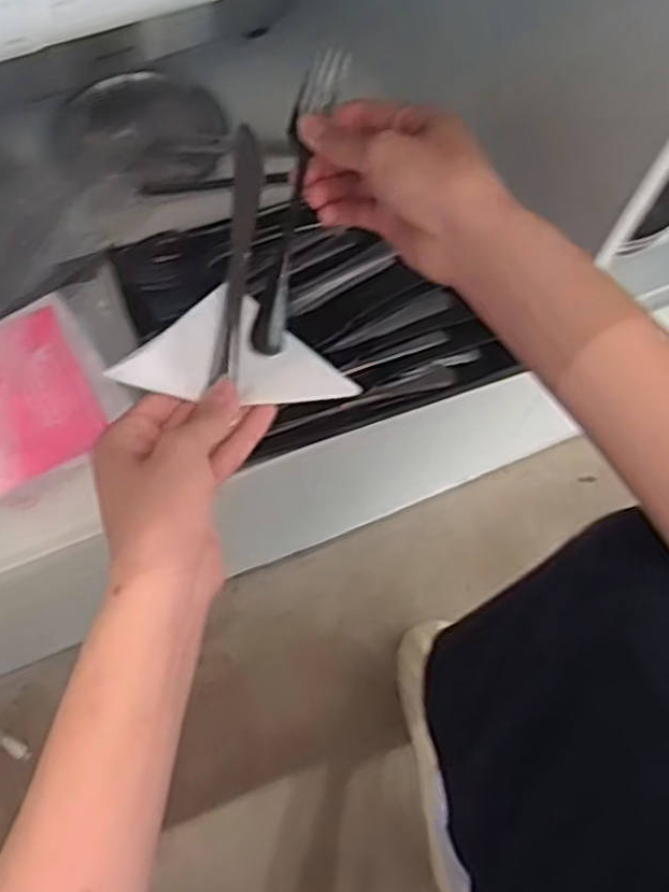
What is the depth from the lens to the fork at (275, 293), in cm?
44.7
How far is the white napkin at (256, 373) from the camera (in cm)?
45.9
